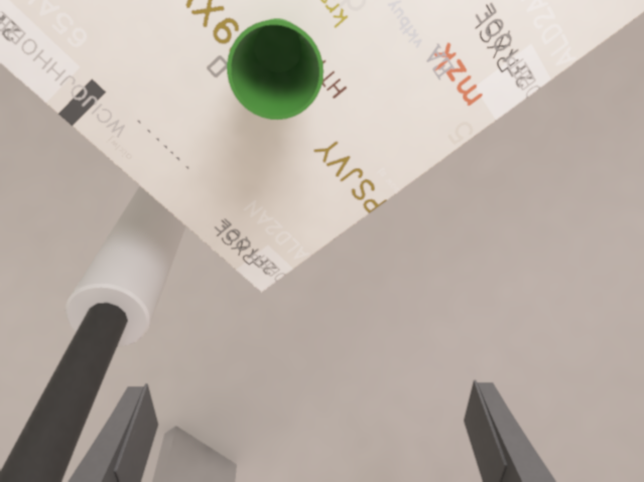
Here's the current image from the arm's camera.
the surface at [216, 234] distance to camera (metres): 0.5
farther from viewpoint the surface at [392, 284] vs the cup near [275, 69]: surface at [392, 284]
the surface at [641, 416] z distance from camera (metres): 1.8
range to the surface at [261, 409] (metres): 1.7
